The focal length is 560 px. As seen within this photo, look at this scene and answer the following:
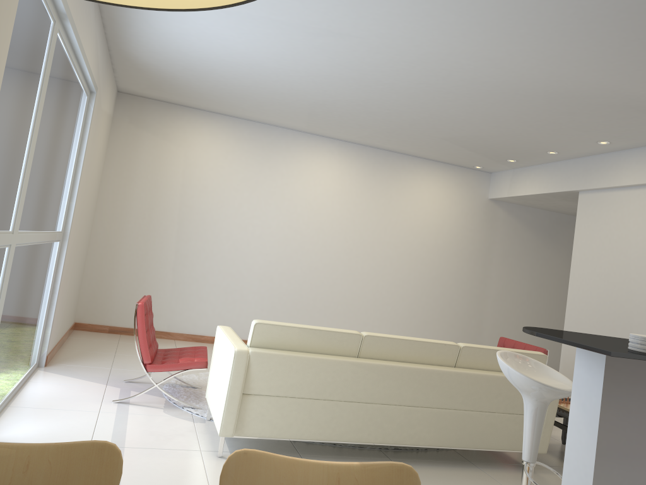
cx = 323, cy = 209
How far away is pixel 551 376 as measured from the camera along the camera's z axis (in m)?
3.28

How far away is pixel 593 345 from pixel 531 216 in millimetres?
7508

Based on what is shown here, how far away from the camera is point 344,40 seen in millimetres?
4623

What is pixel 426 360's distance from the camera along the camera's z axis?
4082 mm

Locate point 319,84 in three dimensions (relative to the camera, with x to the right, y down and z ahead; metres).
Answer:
(-0.04, -1.32, 5.91)

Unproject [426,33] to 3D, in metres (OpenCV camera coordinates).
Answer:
(0.79, -1.34, 4.25)

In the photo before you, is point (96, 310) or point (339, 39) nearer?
point (339, 39)

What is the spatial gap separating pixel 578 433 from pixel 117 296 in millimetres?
6142

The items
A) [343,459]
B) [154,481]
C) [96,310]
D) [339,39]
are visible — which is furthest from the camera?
[96,310]

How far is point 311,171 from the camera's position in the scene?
827 cm

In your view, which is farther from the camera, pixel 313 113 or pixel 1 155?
pixel 313 113

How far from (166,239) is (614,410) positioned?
6117 millimetres

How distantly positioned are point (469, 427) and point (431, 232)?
16.0 feet

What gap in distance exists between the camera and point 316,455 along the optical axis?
401 centimetres

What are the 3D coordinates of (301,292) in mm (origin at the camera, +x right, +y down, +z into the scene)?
(-318, 1205, 8155)

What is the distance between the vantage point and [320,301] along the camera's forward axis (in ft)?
27.0

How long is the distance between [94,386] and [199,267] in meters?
2.99

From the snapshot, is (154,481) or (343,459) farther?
(343,459)

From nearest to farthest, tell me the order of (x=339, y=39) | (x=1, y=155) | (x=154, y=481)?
(x=1, y=155) < (x=154, y=481) < (x=339, y=39)

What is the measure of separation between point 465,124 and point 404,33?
2494 mm

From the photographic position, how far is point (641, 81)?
14.8 ft

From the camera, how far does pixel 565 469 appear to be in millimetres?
2755

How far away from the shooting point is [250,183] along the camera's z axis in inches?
315
